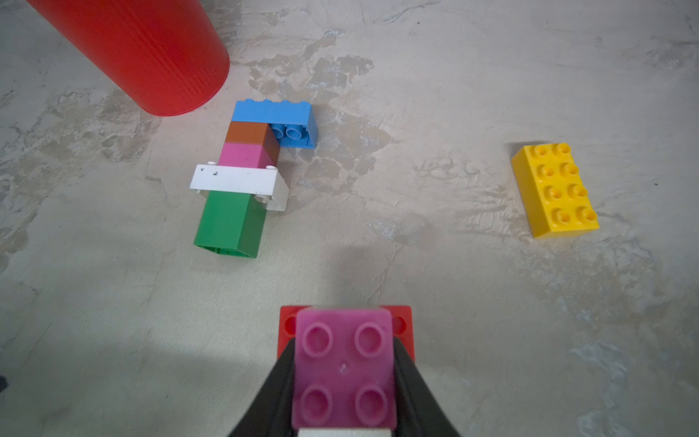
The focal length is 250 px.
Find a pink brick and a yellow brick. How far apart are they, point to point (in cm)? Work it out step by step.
Pink brick: pixel (239, 155), depth ≈ 19.0 cm
Yellow brick: pixel (561, 214), depth ≈ 17.0 cm
Gap in the image plane ≈ 23.6 cm
Depth gap = 19.0 − 17.0 = 2.0 cm
Straight-line distance = √(gap in the image plane² + depth gap²) = √(23.6² + 2.0²) = 23.7 cm
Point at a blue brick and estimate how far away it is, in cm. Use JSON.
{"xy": [289, 117], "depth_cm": 19.8}
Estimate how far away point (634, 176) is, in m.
0.197
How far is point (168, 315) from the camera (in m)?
0.187
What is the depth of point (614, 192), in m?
0.194
